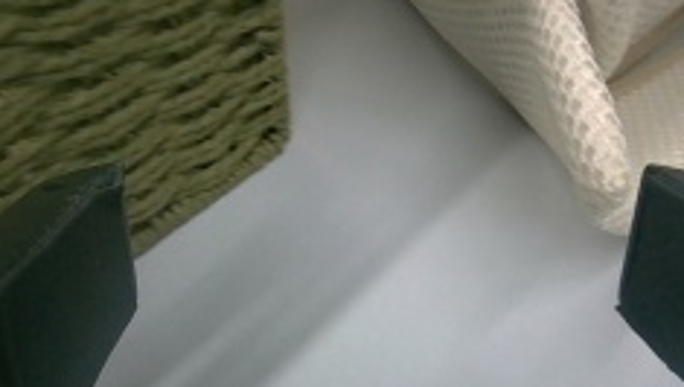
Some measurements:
What is the direct line distance between point (397, 370) and the basket wall seen at (13, 56)? (in cm)
11.1 centimeters.

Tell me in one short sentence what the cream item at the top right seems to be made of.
It seems to be made of a textured mesh fabric.

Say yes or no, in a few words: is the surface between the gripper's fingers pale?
Yes, it's pale.

Report the depth value at point (202, 373). (in cm)
15.7 centimeters.

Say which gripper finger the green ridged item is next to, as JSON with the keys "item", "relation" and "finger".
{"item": "green ridged item", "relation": "next to", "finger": "left"}

